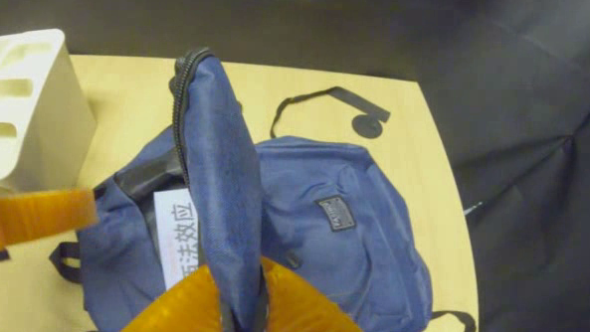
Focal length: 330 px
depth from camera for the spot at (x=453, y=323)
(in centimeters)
36.0 centimeters
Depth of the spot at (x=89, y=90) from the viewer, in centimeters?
51.9 centimeters
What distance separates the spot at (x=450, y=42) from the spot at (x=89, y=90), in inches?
27.2 inches
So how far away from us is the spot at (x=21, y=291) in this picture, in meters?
0.295 meters
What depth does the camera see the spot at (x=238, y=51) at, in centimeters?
57.3 centimeters
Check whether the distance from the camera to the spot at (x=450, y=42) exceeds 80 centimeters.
no
